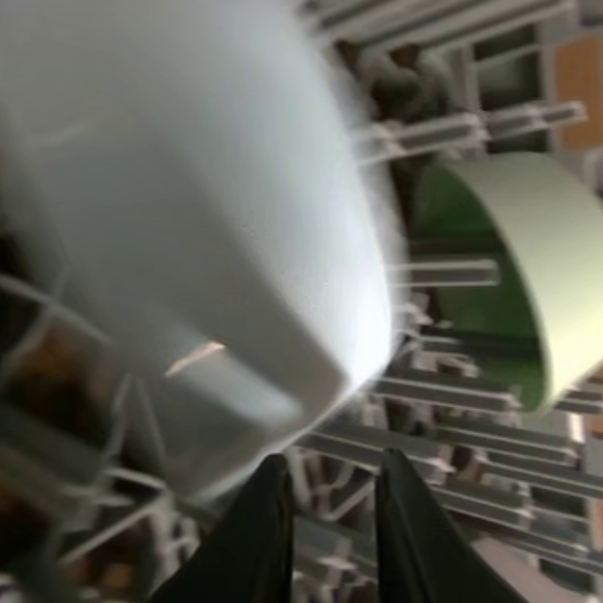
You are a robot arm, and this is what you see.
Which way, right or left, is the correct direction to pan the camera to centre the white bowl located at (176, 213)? left
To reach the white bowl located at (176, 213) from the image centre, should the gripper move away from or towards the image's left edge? towards
